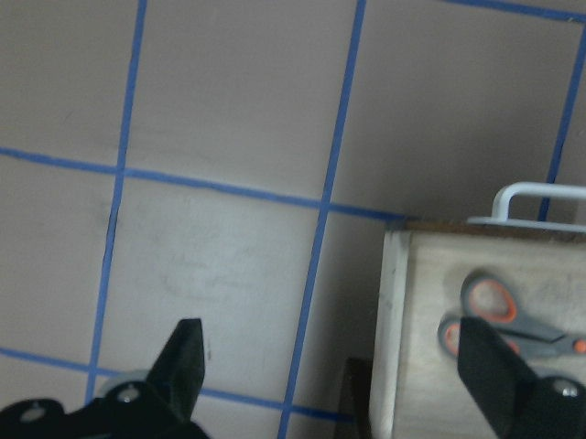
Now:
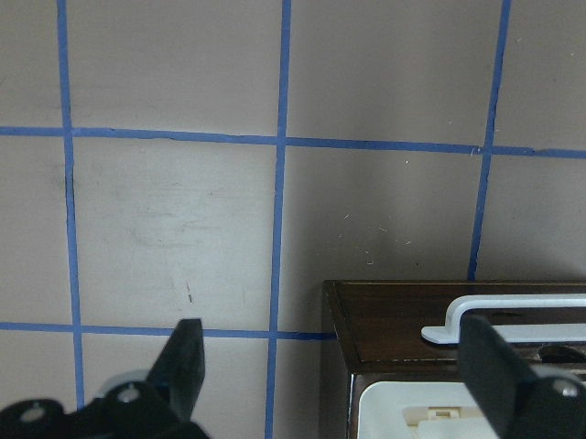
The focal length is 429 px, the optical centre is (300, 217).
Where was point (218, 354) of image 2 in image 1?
[227, 420]
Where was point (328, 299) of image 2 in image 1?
[353, 381]
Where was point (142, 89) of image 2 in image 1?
[197, 140]
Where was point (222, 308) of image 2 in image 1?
[240, 370]
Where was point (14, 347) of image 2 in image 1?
[27, 376]
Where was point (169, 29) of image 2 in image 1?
[232, 88]
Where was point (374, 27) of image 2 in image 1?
[434, 107]
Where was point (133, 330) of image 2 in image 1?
hidden
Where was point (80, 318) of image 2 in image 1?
[97, 359]
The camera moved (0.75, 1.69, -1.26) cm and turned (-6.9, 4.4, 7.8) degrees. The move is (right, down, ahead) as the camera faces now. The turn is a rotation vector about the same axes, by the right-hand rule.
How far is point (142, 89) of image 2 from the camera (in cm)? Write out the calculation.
Same point in image 1: (197, 140)
Lens distortion: small
Without the rotation = (197, 140) rotated by (6.9, -4.4, -7.8) degrees = (144, 101)
Disparity in y = 101 - 89 = 12 px
Pixels from centre = 101 - 217 = -116 px
Depth = (focal length * move down - pixels from centre * move ahead) / disparity = (429 * 1.69 - (-116) * (-1.26)) / 12 = (725.01 - 146.16) / 12 = 578.85 / 12 = 48.2 cm
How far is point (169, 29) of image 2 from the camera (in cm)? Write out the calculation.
Same point in image 1: (232, 88)
Lens distortion: small
Without the rotation = (232, 88) rotated by (6.9, -4.4, -7.8) degrees = (172, 40)
Disparity in y = 40 - 29 = 11 px
Pixels from centre = 40 - 217 = -177 px
Depth = (focal length * move down - pixels from centre * move ahead) / disparity = (429 * 1.69 - (-177) * (-1.26)) / 11 = (725.01 - 223.02) / 11 = 501.99 / 11 = 45.6 cm
